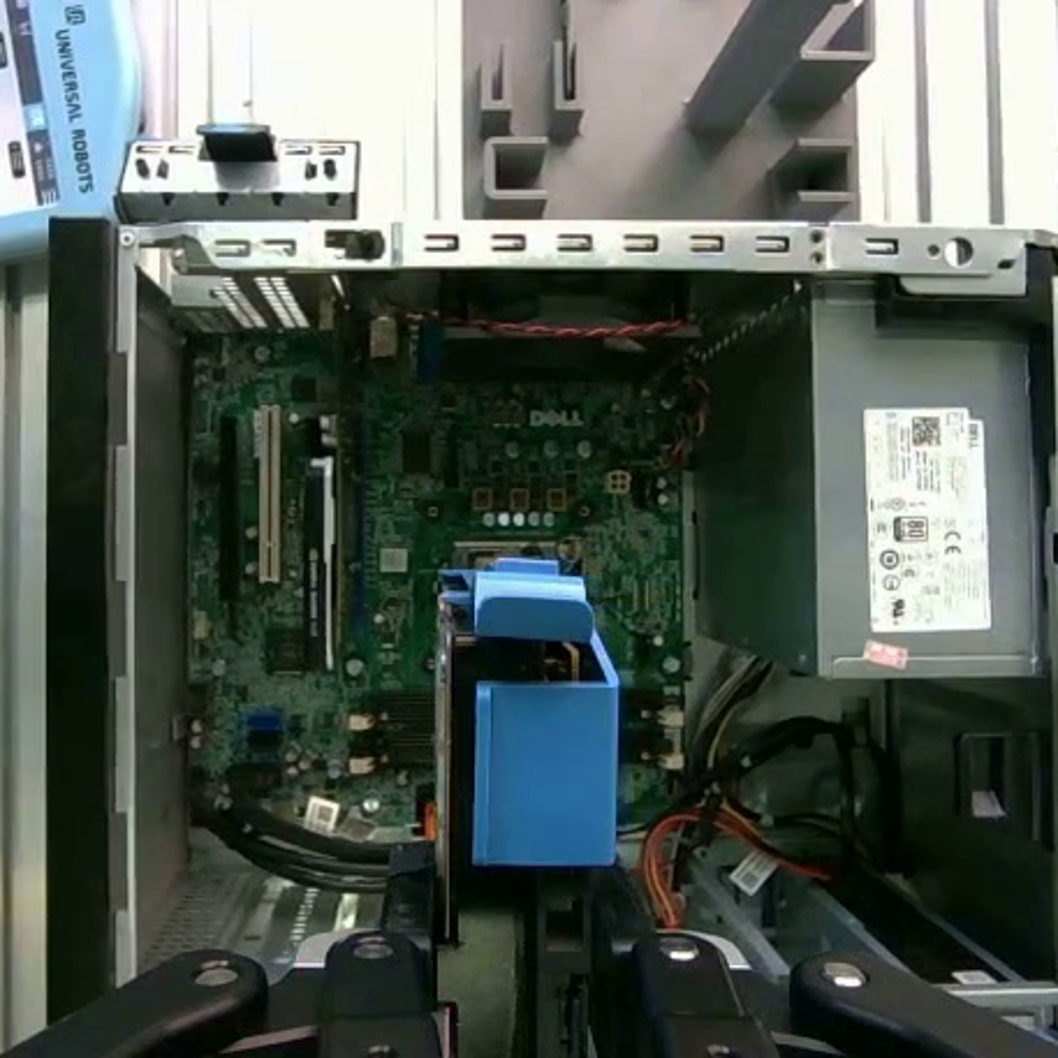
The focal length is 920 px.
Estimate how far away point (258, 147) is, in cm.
33.8
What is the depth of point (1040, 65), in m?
0.49
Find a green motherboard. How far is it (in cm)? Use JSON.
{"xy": [329, 693], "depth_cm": 44.7}
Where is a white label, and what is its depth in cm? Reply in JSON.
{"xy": [927, 454], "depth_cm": 31.7}
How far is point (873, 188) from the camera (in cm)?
48.2
